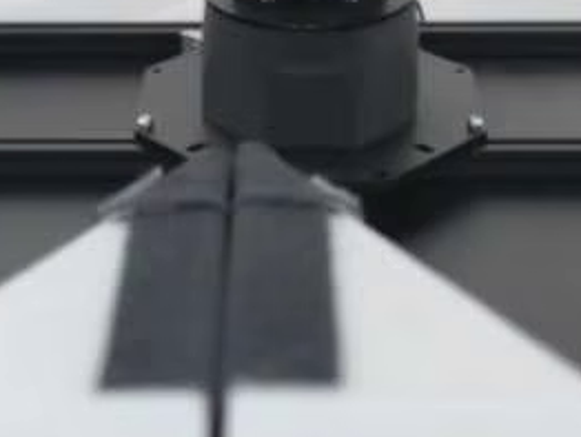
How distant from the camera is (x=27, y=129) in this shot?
2.940 ft

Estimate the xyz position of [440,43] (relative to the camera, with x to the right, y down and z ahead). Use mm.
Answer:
(103, -121, 979)

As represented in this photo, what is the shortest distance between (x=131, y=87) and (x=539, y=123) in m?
0.271

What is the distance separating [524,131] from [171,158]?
22.6cm

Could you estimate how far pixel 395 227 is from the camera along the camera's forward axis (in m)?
0.781

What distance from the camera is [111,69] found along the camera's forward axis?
97.9 cm

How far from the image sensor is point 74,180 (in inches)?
32.68

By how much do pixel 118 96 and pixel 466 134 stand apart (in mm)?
258

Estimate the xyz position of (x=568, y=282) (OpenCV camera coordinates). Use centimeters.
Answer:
(14.1, 3.3, 72.8)

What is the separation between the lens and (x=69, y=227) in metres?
0.783

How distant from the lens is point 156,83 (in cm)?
87.5

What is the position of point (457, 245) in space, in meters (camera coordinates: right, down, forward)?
(0.089, 0.014, 0.762)

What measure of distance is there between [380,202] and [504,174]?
0.270 feet

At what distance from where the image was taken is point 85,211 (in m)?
0.800

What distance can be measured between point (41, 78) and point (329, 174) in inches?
11.85

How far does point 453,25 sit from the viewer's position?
38.70 inches

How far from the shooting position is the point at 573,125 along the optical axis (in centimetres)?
88.3

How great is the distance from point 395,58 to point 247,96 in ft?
0.265
